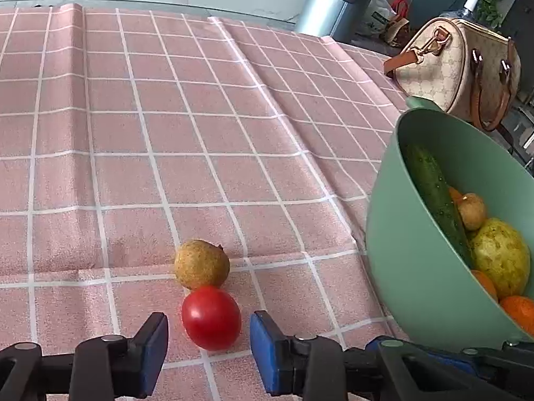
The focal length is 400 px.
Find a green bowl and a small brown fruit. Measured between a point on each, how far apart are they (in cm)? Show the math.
Green bowl: pixel (410, 292), depth ~ 18.0 cm
Small brown fruit: pixel (200, 265), depth ~ 18.3 cm
Offset in the image plane ~ 10.6 cm
Depth offset = 18.3 - 18.0 = 0.3 cm
Straight-line distance = sqrt(offset in the image plane**2 + depth offset**2) = sqrt(10.6**2 + 0.3**2) = 10.6 cm
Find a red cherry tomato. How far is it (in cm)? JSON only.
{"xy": [211, 318], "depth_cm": 16.7}
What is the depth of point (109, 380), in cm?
8.0
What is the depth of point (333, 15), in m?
1.32
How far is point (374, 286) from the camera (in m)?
0.22
